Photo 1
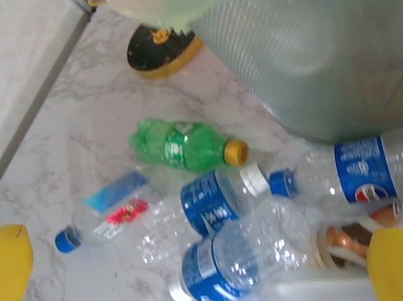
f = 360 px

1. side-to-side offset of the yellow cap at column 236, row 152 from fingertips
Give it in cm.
right 4.0
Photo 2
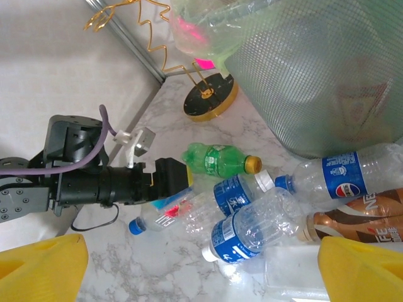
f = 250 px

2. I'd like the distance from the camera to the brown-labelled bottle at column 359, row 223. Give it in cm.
27.1
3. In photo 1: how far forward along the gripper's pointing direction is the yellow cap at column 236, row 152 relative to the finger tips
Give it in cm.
27.7
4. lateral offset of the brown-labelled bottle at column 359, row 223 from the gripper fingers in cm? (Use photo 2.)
right 17.2
